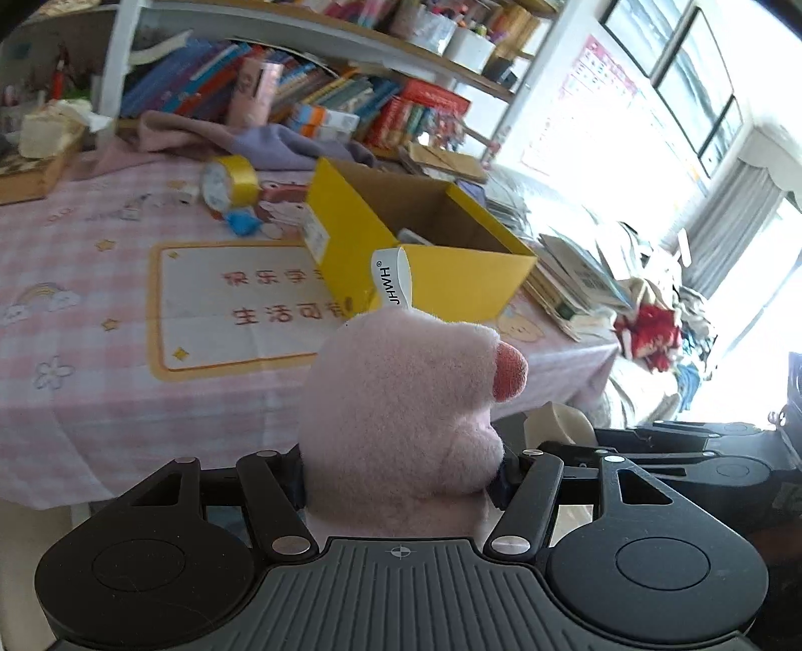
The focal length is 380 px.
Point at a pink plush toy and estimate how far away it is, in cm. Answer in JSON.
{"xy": [401, 401], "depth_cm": 9.7}
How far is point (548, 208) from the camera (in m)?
1.329
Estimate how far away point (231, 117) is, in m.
0.605
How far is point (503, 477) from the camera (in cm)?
9.7
